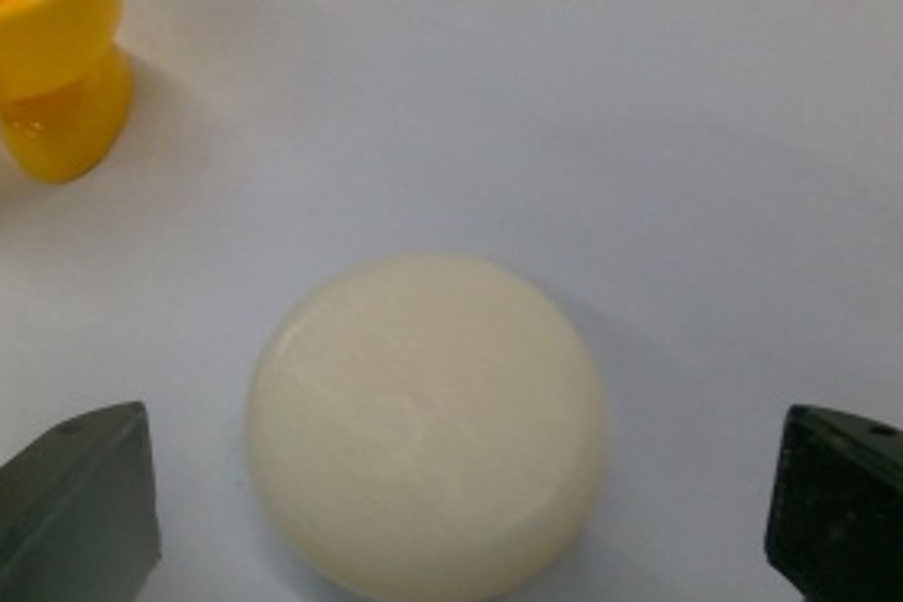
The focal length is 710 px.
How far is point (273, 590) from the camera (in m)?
0.150
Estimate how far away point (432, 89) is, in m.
0.200
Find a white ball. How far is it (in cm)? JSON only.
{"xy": [425, 425], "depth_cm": 12.4}
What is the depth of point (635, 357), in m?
0.163
